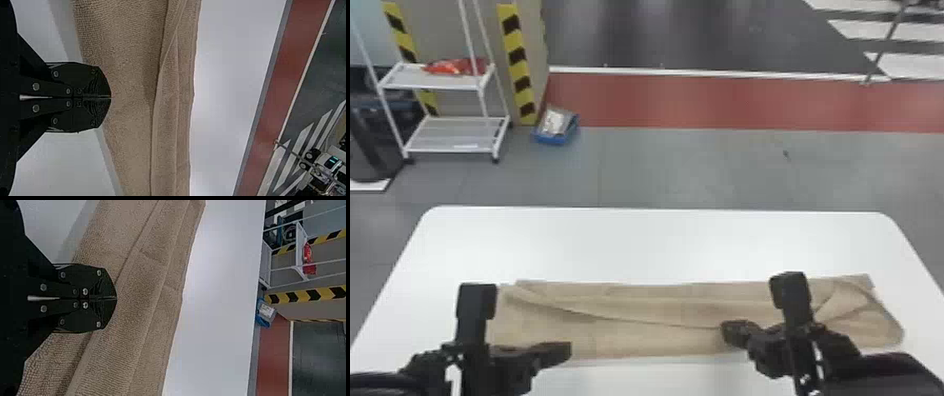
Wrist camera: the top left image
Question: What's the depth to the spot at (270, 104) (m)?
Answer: 2.458 meters

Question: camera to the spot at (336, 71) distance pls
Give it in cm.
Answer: 342.5 centimeters

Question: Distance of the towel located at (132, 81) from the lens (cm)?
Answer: 24.7 centimeters

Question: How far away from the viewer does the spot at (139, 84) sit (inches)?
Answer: 10.1 inches

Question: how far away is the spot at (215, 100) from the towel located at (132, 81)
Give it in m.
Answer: 0.201 meters

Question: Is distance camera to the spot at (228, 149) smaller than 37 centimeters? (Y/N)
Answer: N

